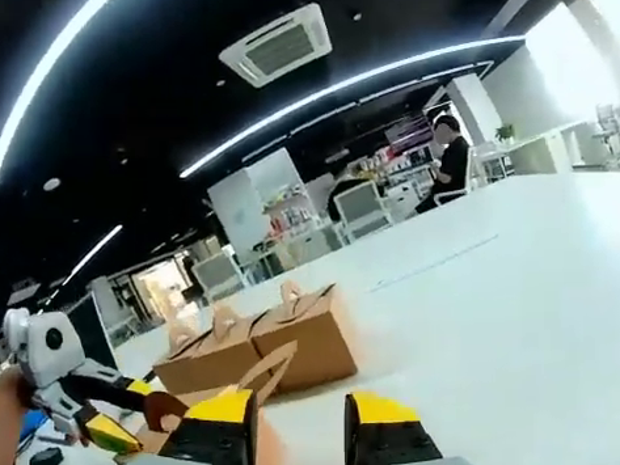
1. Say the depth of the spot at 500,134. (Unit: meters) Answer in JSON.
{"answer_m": 3.39}
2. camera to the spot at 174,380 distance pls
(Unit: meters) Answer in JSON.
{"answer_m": 0.32}
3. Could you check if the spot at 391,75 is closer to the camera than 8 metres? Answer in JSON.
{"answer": true}
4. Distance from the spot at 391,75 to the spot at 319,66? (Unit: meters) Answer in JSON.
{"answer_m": 1.70}
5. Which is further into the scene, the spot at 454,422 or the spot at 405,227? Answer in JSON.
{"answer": "spot at 405,227"}
